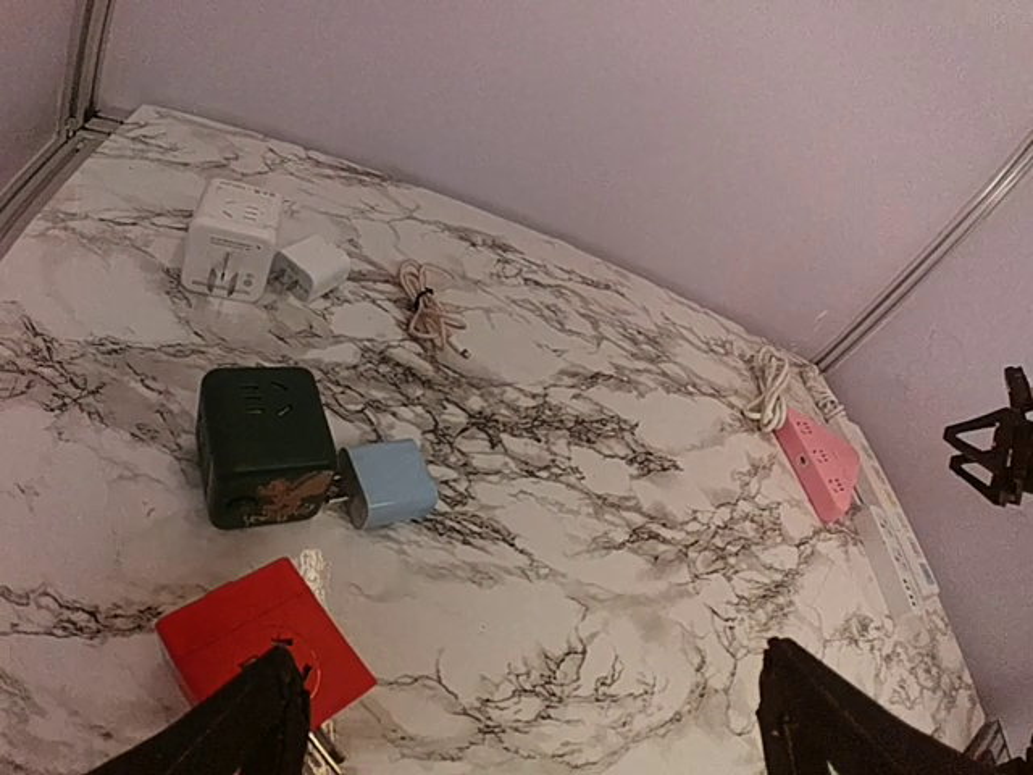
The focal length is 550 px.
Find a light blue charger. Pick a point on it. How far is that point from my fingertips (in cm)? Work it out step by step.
Where the fingertips would meet: at (532, 682), depth ≈ 9.3 cm
Light blue charger: at (389, 488), depth ≈ 26.9 cm
Ahead = object depth - fingertip depth = 26.9 - 9.3 = 17.6 cm
Right of the fingertips ≈ -7.0 cm
Down from the fingertips ≈ -0.7 cm
Total distance = sqrt(ahead^2 + right^2 + down^2) = sqrt(17.6^2 + (-7.0)^2 + (-0.7)^2) = 19.0 cm
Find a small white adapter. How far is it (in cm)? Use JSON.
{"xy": [231, 234], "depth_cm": 28.2}
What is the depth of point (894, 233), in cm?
74.6
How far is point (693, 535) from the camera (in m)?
0.42
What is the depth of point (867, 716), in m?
0.06
